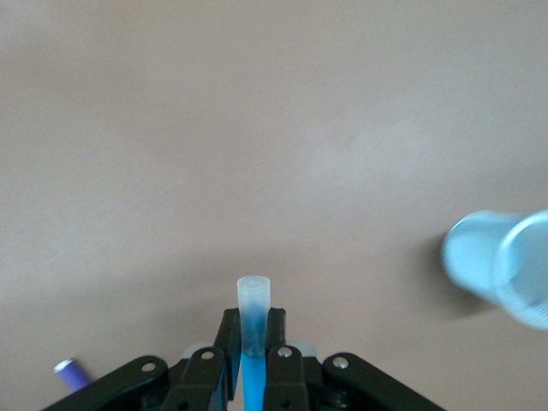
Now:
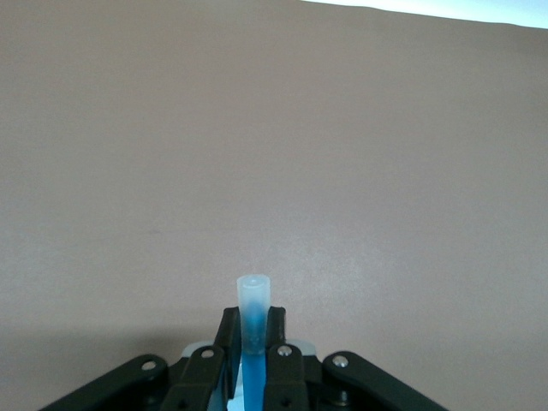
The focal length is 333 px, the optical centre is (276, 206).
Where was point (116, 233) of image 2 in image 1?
[326, 144]
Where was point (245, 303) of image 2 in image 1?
moved
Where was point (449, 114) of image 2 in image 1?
out of view
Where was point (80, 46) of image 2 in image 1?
out of view
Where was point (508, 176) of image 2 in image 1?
out of view
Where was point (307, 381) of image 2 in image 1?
on the gripper
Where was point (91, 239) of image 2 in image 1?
[307, 156]
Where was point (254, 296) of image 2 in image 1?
moved
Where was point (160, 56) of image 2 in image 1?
out of view
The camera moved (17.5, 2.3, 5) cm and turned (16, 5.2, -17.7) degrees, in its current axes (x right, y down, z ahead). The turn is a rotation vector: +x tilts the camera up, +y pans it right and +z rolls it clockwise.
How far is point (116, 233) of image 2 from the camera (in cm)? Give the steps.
Match in image 1: (326, 144)
Lens distortion: small
With the camera's turn undone = (326, 144) rotated by (-16, -5.2, 17.7) degrees = (297, 250)
Shift in x = 297 - 116 = 181 px
Pixels from centre = 297 - 276 = 21 px
Depth = (focal length * move right - pixels from centre * move ahead) / shift = (333 * 17.5 - 21 * 5) / 181 = (5827.5 - 105) / 181 = 5722.5 / 181 = 31.6 cm
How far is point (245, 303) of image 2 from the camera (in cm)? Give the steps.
Match in image 1: it moved, so can't triangulate
Estimated depth: about 15.5 cm
